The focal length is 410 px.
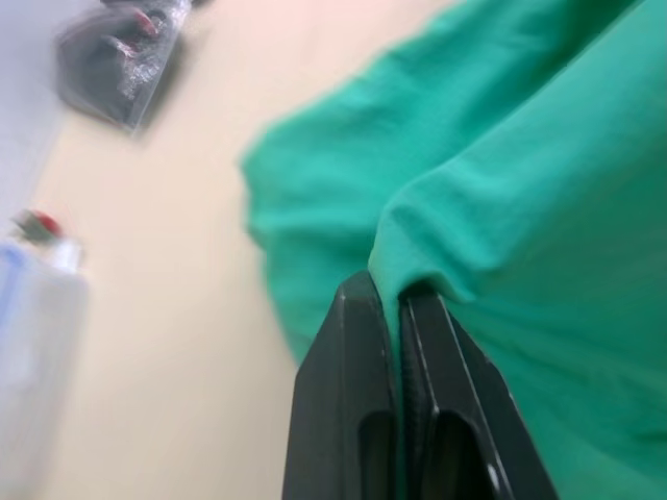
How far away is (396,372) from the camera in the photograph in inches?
2.73

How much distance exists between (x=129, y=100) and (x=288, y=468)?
505mm

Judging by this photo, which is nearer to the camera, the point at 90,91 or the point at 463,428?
the point at 463,428

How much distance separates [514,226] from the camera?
78mm

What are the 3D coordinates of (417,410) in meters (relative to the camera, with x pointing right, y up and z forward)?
(0.013, -0.024, 0.062)

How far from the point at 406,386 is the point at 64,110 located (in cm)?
63.1

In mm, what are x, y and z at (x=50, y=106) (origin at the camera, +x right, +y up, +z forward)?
(-365, 184, 522)

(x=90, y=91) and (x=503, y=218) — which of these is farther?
(x=90, y=91)

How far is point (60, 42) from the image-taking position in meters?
0.53

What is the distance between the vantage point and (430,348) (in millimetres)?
66

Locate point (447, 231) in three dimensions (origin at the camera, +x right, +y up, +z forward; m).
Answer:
(0.022, 0.003, 0.080)

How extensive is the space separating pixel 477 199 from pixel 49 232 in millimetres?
525

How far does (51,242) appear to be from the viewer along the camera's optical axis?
46.4cm

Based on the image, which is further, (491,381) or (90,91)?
(90,91)

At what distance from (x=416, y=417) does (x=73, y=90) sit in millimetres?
630

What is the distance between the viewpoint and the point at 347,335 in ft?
0.22

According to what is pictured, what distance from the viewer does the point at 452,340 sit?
0.07 meters

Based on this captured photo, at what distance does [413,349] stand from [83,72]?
1.968 feet

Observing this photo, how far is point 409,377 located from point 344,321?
14mm

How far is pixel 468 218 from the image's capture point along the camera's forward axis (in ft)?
0.27

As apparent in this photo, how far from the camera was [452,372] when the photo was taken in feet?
0.21
